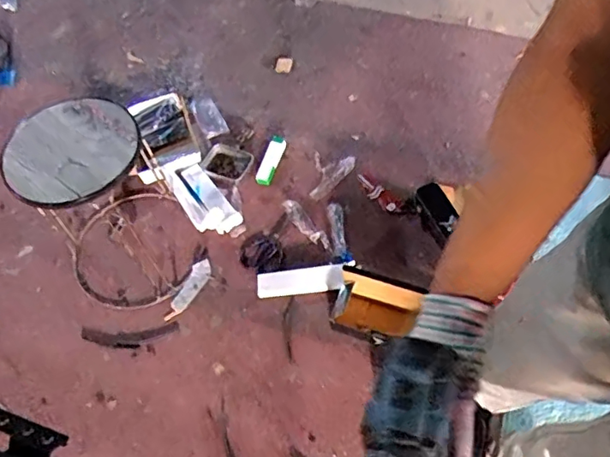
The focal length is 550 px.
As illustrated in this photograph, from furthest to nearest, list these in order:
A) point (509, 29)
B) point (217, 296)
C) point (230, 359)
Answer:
point (509, 29) → point (217, 296) → point (230, 359)

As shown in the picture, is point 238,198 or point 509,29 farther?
point 509,29

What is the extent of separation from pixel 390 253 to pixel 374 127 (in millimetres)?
486

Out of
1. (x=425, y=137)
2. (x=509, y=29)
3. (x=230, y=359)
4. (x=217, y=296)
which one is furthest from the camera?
(x=509, y=29)

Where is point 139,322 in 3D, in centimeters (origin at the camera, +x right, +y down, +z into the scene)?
(-44.9, 25.4, 150.1)

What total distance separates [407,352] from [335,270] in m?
1.064

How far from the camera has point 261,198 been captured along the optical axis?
1680mm

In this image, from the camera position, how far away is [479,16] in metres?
2.093

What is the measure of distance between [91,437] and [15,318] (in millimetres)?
479

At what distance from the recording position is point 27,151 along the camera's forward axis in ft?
3.842

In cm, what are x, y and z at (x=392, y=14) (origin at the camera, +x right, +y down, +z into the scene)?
(35.1, -85.7, 217.7)

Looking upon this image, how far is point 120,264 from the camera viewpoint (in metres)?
1.570

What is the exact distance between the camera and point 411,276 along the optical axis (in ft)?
5.059

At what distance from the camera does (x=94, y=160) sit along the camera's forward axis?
1195 millimetres

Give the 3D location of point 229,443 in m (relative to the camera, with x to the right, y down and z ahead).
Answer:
(-0.178, 0.508, 1.299)

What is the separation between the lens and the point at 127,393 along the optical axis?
4.607 ft

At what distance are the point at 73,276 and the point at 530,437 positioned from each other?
124.2cm

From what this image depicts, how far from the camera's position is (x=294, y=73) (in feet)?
6.621

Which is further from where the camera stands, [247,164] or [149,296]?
[247,164]

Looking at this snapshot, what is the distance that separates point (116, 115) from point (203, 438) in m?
0.784

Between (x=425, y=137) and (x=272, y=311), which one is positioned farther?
(x=425, y=137)

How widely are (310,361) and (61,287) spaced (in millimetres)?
750

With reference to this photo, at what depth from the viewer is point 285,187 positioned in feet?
5.595
